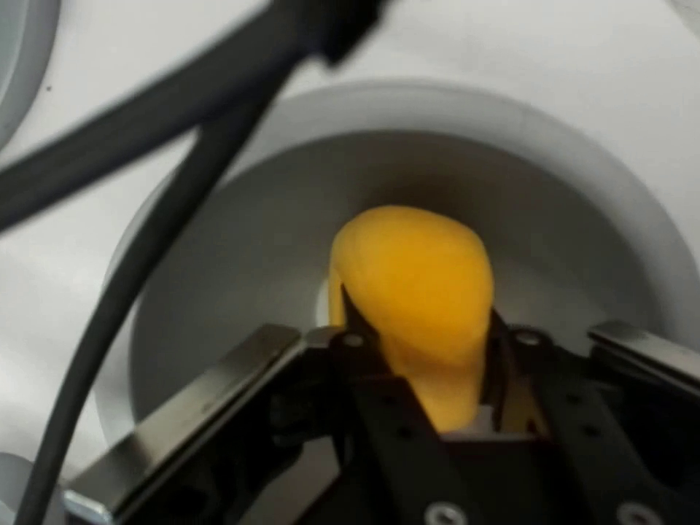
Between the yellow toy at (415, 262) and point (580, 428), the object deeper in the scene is the yellow toy at (415, 262).
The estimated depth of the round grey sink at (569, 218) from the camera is 0.136 m.
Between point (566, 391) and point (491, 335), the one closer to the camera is point (566, 391).
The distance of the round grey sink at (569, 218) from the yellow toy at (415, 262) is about 0.040 m.
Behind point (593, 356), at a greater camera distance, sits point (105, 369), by 0.020 m.
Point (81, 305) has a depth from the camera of 0.146 m.
